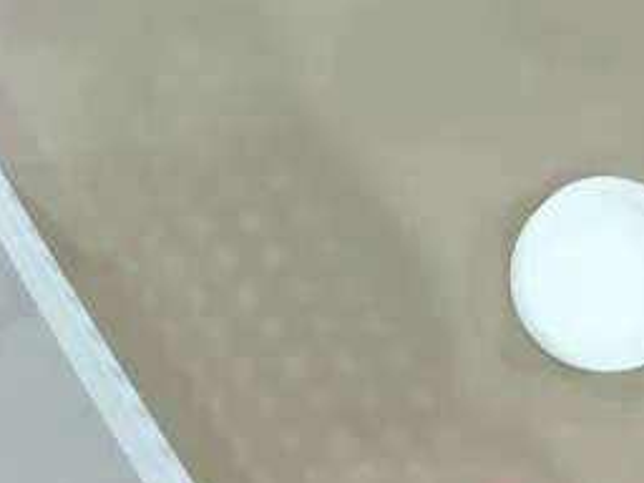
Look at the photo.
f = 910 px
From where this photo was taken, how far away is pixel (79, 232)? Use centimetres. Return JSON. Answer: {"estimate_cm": 25.7}
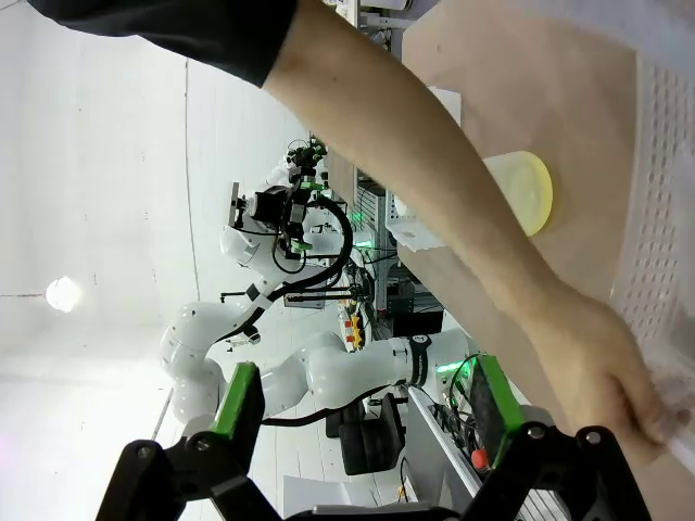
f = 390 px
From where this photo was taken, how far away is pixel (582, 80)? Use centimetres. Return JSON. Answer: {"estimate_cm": 32.2}
